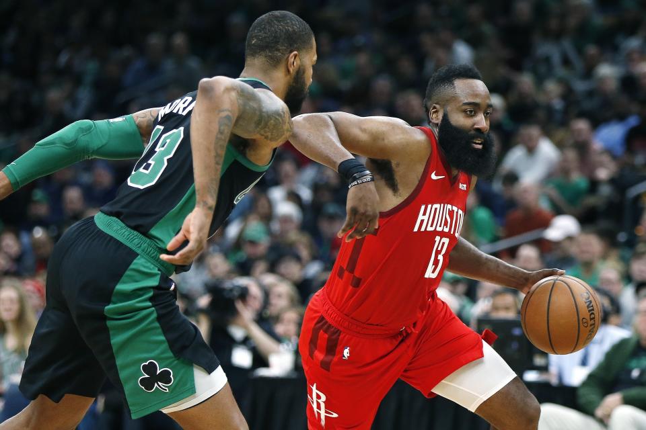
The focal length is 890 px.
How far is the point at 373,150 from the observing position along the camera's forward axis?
13.3 feet

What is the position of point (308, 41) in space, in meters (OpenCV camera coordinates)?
(-0.06, -0.74, 3.76)

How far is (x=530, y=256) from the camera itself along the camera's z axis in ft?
27.0

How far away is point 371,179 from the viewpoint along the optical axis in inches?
138

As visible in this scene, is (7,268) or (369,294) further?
(7,268)

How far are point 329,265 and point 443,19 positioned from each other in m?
5.88

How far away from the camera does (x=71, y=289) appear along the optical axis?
349cm

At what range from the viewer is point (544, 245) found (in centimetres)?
952

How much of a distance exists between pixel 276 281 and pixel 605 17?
7399 mm

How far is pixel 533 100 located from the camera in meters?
11.5

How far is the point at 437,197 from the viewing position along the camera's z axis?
4.26 meters

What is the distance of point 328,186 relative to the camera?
37.0 ft

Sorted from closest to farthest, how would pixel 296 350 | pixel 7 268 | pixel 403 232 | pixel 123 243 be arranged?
pixel 123 243
pixel 403 232
pixel 296 350
pixel 7 268

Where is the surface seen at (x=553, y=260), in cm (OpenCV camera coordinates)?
(233, 46, 897)

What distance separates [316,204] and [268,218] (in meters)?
0.63

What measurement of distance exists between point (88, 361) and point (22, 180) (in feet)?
2.66

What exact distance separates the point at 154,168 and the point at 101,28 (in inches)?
543

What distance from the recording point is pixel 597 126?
36.3ft

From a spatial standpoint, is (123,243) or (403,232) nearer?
(123,243)

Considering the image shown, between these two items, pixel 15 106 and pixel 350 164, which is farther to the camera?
pixel 15 106

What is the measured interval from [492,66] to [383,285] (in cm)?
861

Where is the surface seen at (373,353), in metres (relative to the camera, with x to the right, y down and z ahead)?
(0.25, 0.69, 4.39)

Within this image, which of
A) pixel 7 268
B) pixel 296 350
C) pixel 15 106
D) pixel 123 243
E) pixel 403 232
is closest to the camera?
pixel 123 243
